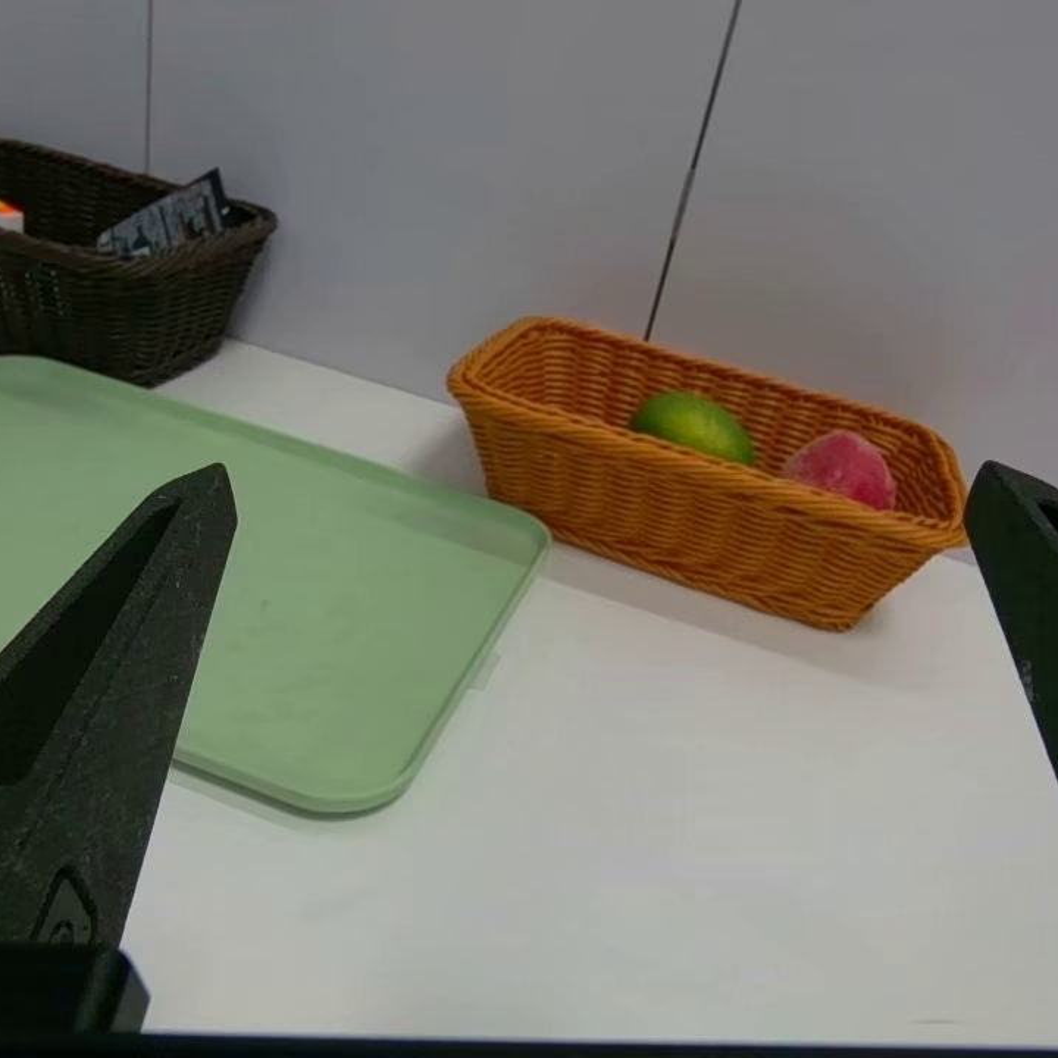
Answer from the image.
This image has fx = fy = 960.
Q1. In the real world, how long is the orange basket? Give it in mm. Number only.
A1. 257

